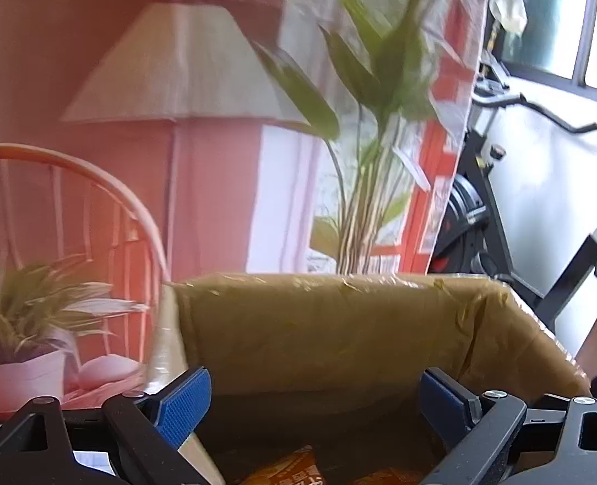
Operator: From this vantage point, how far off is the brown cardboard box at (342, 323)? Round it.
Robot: Roughly 13 inches from the viewpoint.
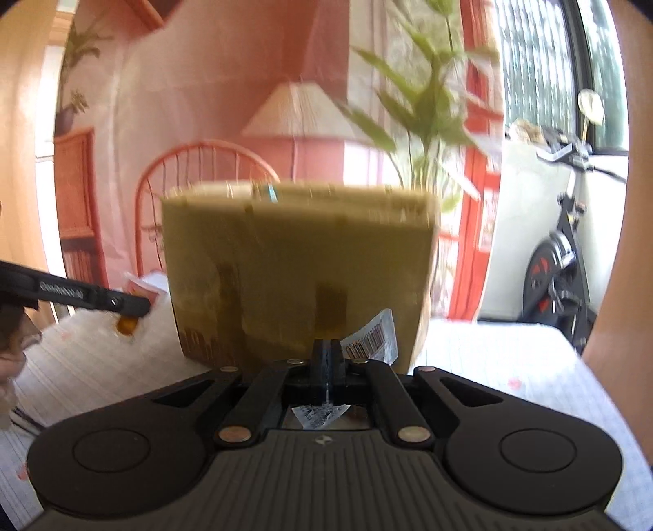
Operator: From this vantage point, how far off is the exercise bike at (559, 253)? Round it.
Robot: Roughly 40 inches from the viewpoint.
